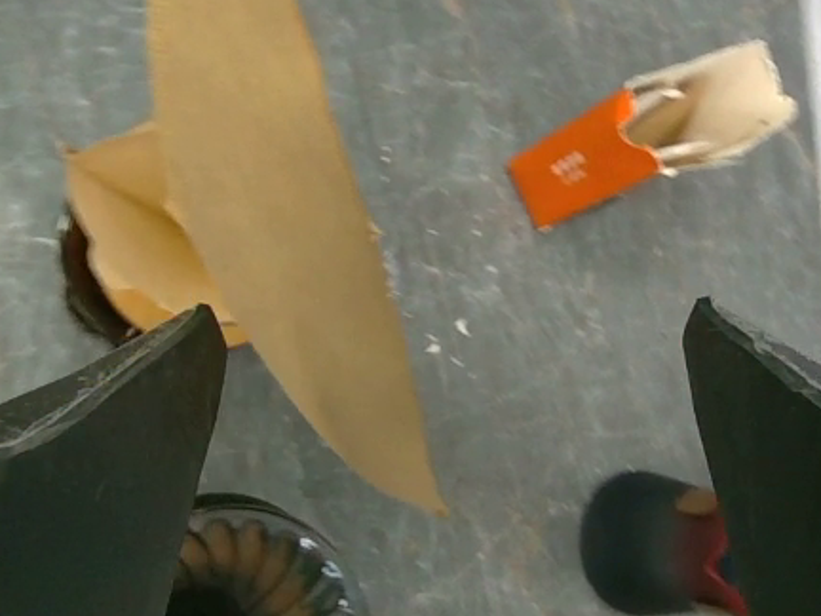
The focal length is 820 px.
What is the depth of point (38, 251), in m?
0.425
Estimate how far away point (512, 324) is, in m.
0.545
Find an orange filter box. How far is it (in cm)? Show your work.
Position in the image: (692, 113)
Edge pixels: (514, 181), (780, 84)
Size in pixels = √((780 - 514)² + (181 - 84)²) = 283 px
Real size ≈ 18.5 cm
Distance = focal length · real size / size in pixels = 820 · 18.5 / 283 = 53.6 cm
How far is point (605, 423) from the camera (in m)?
0.558
